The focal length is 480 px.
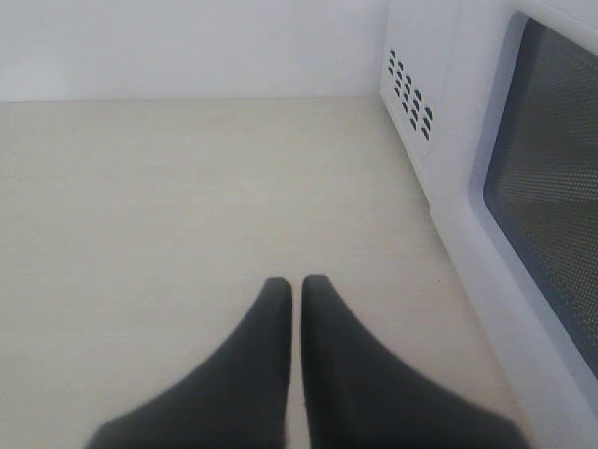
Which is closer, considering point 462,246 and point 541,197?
point 541,197

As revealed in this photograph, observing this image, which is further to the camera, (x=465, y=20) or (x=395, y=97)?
(x=395, y=97)

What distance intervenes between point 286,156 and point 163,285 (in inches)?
8.49

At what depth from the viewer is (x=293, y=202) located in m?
0.454

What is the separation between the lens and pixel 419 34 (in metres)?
0.441

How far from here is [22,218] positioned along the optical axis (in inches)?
17.16

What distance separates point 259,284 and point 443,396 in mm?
307

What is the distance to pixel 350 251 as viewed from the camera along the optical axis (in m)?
0.399

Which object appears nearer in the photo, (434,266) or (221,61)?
(434,266)

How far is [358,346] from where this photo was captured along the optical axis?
83mm

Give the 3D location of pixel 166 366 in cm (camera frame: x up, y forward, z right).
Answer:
(-8.9, 31.1, -8.4)

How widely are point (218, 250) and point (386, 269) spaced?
0.137 m

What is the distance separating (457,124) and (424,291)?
12.4cm

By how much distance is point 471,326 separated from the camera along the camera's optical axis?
33.5cm

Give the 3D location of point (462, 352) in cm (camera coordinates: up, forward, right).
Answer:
(-8.2, 31.9, 10.6)

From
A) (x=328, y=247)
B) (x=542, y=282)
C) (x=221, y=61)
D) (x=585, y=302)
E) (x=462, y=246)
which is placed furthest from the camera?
(x=221, y=61)

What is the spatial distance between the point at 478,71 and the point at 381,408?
291 millimetres

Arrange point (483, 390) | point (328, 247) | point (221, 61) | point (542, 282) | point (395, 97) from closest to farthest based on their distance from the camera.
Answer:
point (542, 282) → point (483, 390) → point (328, 247) → point (395, 97) → point (221, 61)

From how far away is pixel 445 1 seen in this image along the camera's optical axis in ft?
1.216

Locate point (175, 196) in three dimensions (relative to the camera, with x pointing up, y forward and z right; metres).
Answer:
(0.027, 0.464, -0.119)

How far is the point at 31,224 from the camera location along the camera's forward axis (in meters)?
0.429

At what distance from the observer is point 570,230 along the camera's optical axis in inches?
8.92

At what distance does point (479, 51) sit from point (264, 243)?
0.216 meters
